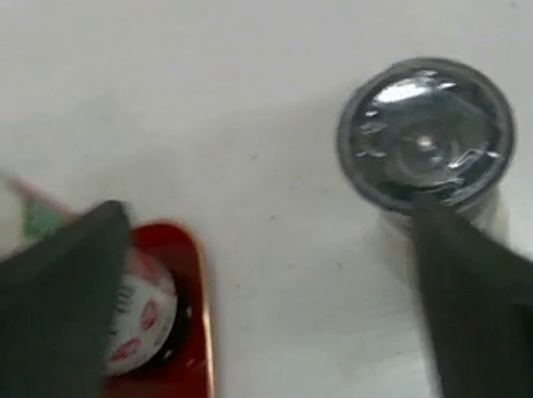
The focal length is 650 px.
> Would you mind estimating how wide the grey-lidded jar near (427, 136) is, in mm? Format: JSON
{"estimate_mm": 61}
> How far off is the grey-lidded jar near (427, 136) from whoever took this picture, in mm? Format: JSON
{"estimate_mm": 228}
